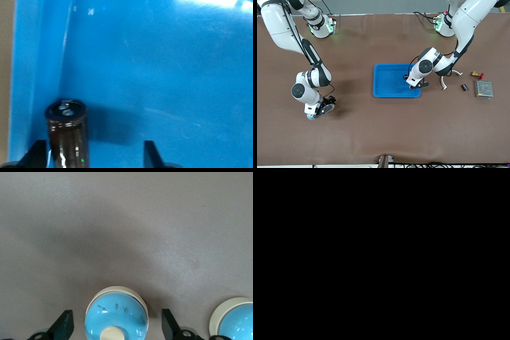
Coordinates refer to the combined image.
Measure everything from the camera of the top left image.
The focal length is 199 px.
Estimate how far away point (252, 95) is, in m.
0.150
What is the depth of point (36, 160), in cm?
13.3
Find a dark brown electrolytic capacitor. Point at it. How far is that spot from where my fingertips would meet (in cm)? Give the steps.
Where the fingertips would meet: pixel (94, 154), depth ≈ 16.4 cm
Dark brown electrolytic capacitor: pixel (68, 144), depth ≈ 13.8 cm
Forward = object depth - fingertip depth = 13.8 - 16.4 = -2.6 cm
Right of the fingertips ≈ -1.6 cm
Down from the fingertips ≈ -1.7 cm
Total distance = sqrt(forward^2 + right^2 + down^2) = sqrt((-2.6)^2 + (-1.6)^2 + (-1.7)^2) = 3.5 cm
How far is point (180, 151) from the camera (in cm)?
17.2
